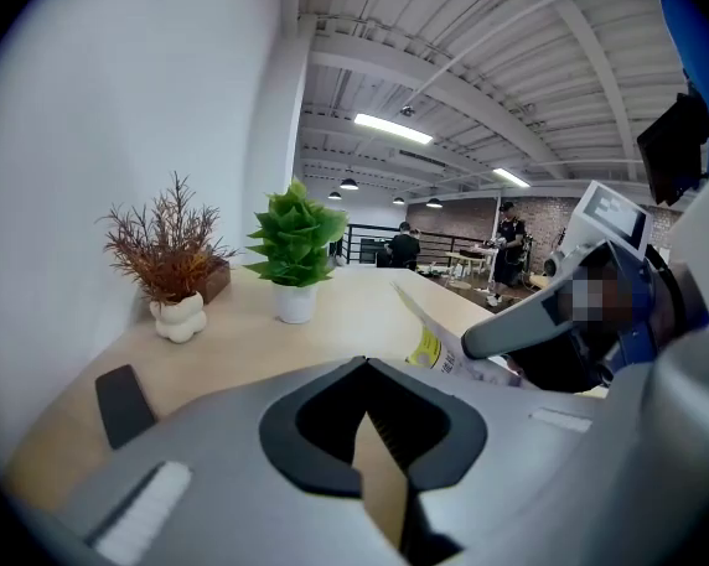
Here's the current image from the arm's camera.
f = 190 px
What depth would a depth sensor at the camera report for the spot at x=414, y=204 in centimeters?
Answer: 528cm
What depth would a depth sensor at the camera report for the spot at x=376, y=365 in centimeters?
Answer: 10cm
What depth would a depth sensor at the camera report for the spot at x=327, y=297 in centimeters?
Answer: 57cm
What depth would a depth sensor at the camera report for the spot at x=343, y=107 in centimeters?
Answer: 238cm
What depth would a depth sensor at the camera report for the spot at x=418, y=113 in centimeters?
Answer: 229cm
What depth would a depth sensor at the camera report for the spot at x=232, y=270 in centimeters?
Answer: 72cm
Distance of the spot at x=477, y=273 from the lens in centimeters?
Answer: 392cm
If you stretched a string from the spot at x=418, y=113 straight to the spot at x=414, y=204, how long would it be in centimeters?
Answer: 313cm
